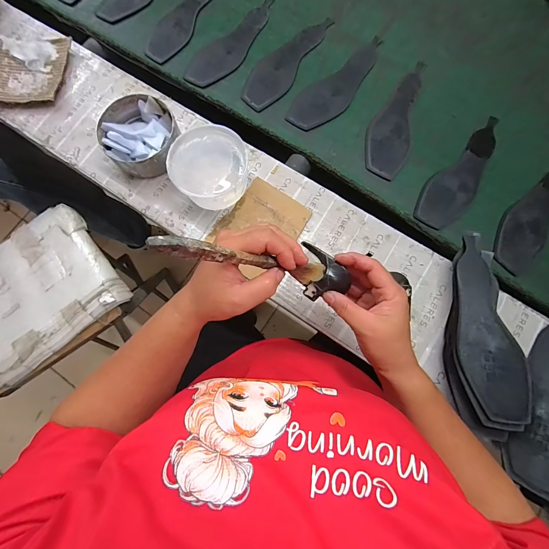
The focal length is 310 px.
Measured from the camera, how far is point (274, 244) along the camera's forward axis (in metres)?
0.265

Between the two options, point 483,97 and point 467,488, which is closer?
point 467,488

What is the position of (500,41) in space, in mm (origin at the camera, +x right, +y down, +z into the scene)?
(431, -446, 576)

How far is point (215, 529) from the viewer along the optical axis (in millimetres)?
189

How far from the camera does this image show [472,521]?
0.665 ft

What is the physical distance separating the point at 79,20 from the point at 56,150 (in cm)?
29.9

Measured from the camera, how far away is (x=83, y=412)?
0.319m

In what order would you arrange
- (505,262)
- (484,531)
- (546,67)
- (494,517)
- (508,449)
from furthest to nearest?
(546,67) > (505,262) > (508,449) > (494,517) > (484,531)

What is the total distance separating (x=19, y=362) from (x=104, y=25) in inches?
26.90

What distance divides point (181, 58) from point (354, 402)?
25.71 inches

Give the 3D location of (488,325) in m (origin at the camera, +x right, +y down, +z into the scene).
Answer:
(0.279, 0.065, 0.401)

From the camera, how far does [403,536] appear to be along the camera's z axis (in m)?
0.188

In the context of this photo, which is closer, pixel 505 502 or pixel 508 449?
pixel 505 502

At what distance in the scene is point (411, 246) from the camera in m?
0.469

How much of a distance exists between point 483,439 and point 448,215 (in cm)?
33.3

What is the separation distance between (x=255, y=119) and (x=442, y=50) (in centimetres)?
37.5

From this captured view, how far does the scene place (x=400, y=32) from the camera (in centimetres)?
57.0

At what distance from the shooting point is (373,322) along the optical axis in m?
0.302

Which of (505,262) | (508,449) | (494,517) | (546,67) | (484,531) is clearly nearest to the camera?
(484,531)

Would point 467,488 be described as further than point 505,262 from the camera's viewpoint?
No

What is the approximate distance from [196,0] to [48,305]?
0.684 meters

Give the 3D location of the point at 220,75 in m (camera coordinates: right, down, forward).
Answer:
(-0.100, -0.368, 0.558)

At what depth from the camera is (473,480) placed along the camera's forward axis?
0.992ft
